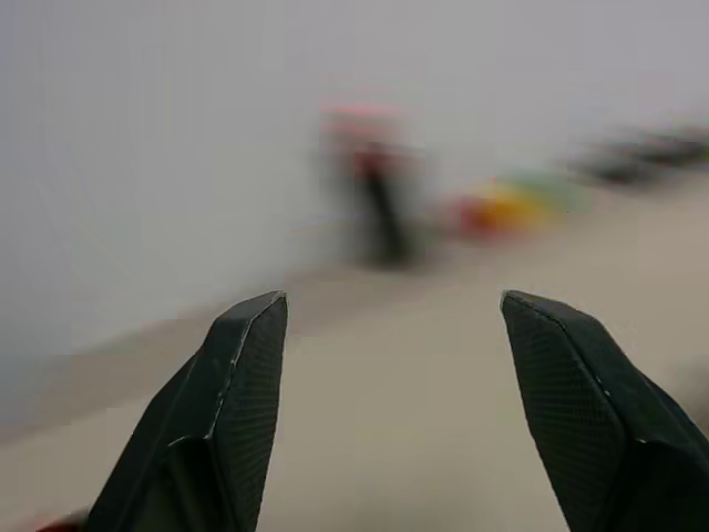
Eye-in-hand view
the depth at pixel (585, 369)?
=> 67 millimeters.
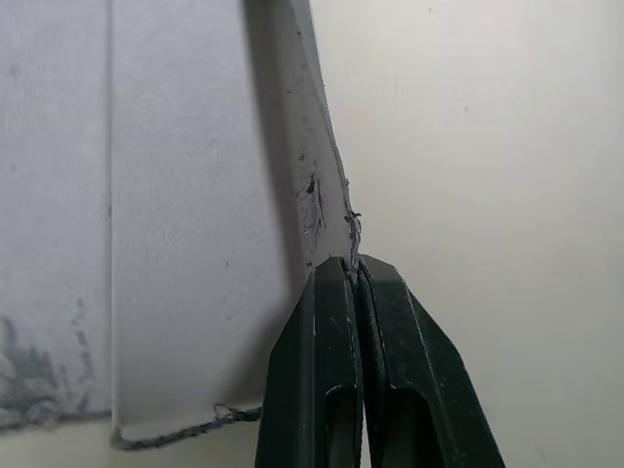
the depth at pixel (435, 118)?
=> 128 millimeters.
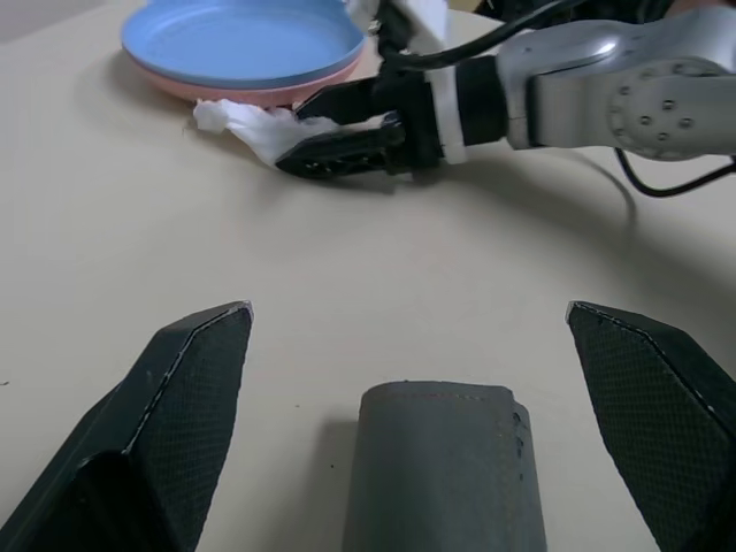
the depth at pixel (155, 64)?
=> 317 millimeters.
